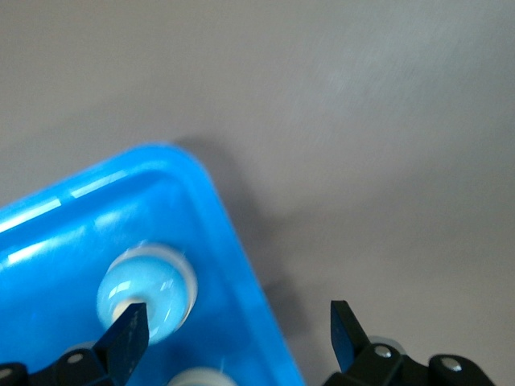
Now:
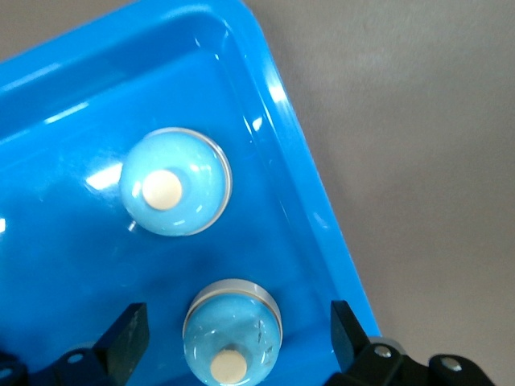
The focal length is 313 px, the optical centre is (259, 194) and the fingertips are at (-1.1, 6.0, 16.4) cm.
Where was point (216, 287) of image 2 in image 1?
[189, 376]
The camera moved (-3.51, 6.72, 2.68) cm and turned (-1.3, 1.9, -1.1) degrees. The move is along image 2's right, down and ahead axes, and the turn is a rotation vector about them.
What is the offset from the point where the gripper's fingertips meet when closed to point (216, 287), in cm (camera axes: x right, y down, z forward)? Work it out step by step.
In image 1: (189, 376)
Lens distortion: small
Without the rotation = (189, 376) rotated by (1.3, -1.9, 1.1) degrees = (176, 367)
Shift in y = 367 − 287 = 80 px
Pixels from centre = 367 − 194 = 173 px
Depth = (focal length × move down − pixels from centre × move ahead) / shift = (313 × 6.72 − 173 × 2.68) / 80 = (2103.36 − 463.64) / 80 = 1639.72 / 80 = 20.5 cm
Right of the camera = (x − centre x) × depth / focal length = (216 − 259) × 20.5 / 313 = -2.8 cm
Down from the camera = (y − centre y) × depth / focal length = (287 − 194) × 20.5 / 313 = 6.1 cm
Offset = (right, down, depth) − fingertips = (-2.8, 6.1, 20.5) − (-1.1, 6.0, 16.4) = (-1.7, 0.1, 4.1) cm
Between the fingers? no
